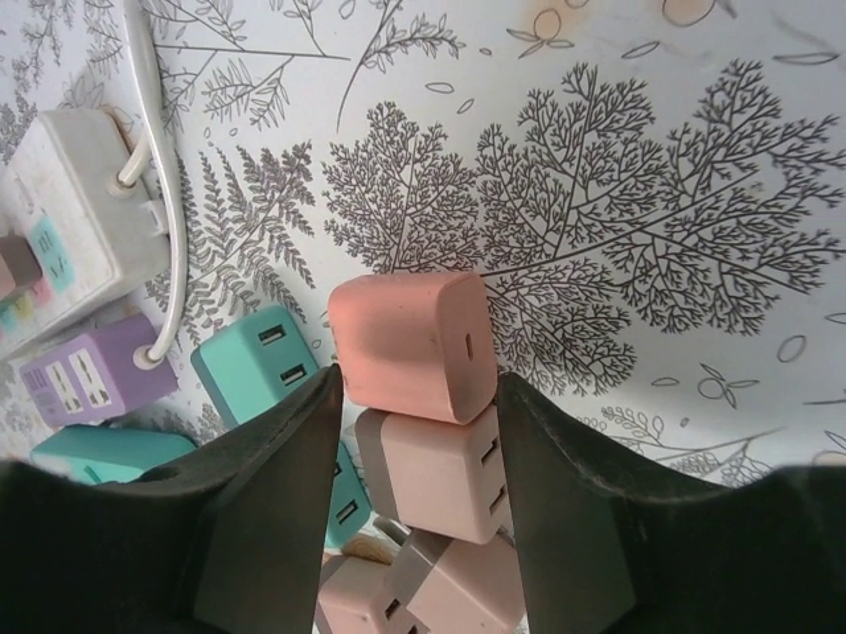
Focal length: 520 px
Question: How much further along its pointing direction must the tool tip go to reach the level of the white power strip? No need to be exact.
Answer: ~9 centimetres.

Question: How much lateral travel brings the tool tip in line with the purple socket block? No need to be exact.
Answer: Left: 19 centimetres.

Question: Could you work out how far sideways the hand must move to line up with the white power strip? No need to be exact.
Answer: Left: 14 centimetres.

